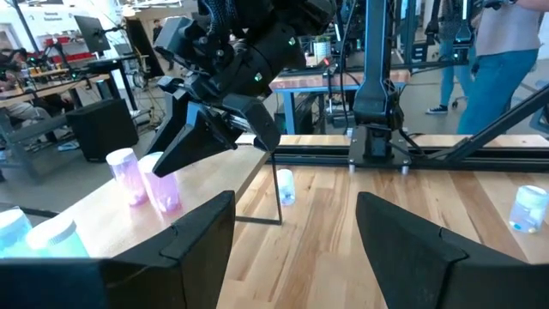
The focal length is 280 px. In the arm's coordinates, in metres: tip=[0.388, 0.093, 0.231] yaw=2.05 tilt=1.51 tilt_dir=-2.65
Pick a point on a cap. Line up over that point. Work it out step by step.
Cap: at (56, 228)
Going straight down, the gripper lands: below the picture
Offset right in the picture ≈ -0.166 m
Offset up in the picture ≈ 0.057 m
Picture right, in the arm's axes = (cos(yaw), sin(yaw)) = (cos(2.05), sin(2.05)) = (-0.461, 0.887)
Picture up, in the arm's axes = (-sin(yaw), cos(yaw)) = (-0.887, -0.461)
Move = offset right × picture right + offset up × picture up = -0.166 × (-0.461, 0.887) + 0.057 × (-0.887, -0.461) = (0.026, -0.174) m
Target = tip + move = (0.388, 0.093) + (0.026, -0.174) = (0.414, -0.081) m
Length of the move = √(0.026² + (-0.174)²) = 0.176 m
Lined up to begin with (within 0.02 m)? 0.176 ≥ 0.02, so no
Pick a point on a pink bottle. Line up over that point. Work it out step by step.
Pink bottle: at (121, 158)
Going straight down, the gripper lands: below the picture
Offset right in the picture ≈ -0.185 m
Offset up in the picture ≈ 0.178 m
Picture right, in the arm's axes = (cos(yaw), sin(yaw)) = (cos(2.05), sin(2.05)) = (-0.461, 0.887)
Picture up, in the arm's axes = (-sin(yaw), cos(yaw)) = (-0.887, -0.461)
Move = offset right × picture right + offset up × picture up = -0.185 × (-0.461, 0.887) + 0.178 × (-0.887, -0.461) = (-0.073, -0.246) m
Target = tip + move = (0.388, 0.093) + (-0.073, -0.246) = (0.315, -0.153) m
Length of the move = √((-0.073)² + (-0.246)²) = 0.257 m
Lined up to begin with (within 0.02 m)? 0.257 ≥ 0.02, so no
